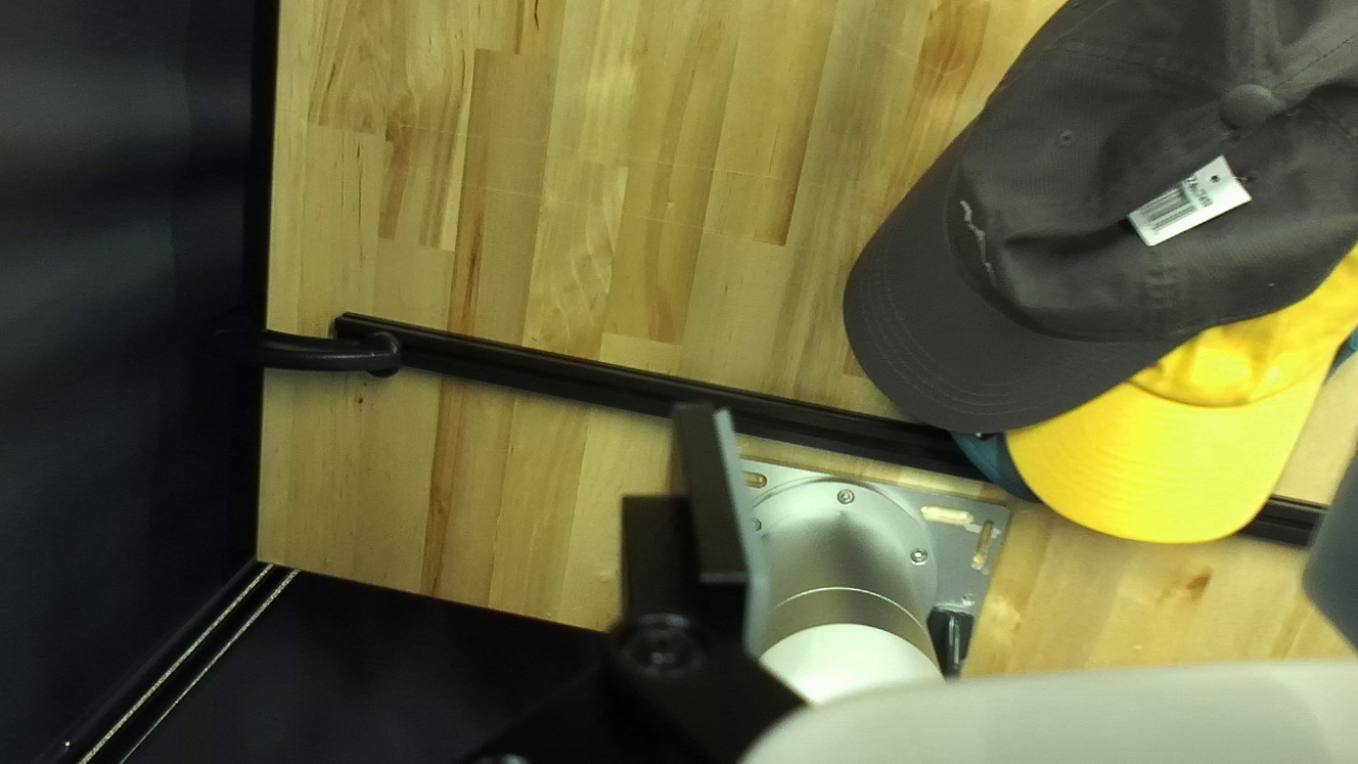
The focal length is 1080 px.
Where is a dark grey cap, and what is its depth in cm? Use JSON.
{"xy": [1303, 56], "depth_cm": 38.8}
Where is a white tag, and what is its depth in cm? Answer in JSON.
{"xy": [1208, 194], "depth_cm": 44.4}
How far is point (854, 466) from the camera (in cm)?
61.9
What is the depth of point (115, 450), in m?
0.725
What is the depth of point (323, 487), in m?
0.686
